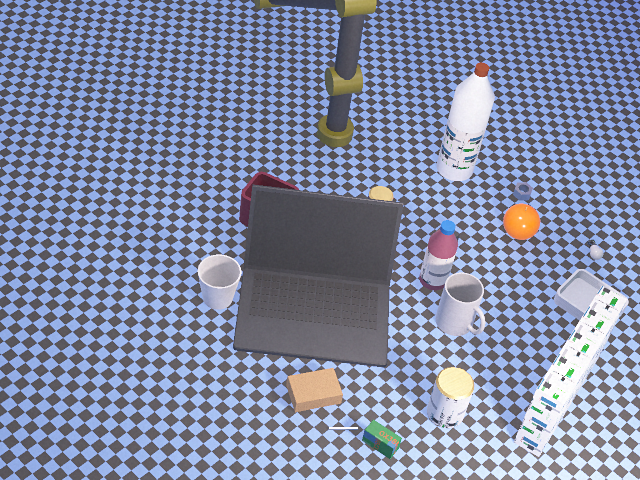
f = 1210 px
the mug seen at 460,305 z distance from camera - 2.43 m
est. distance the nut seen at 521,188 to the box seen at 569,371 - 0.67 m
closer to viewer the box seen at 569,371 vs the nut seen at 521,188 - The box
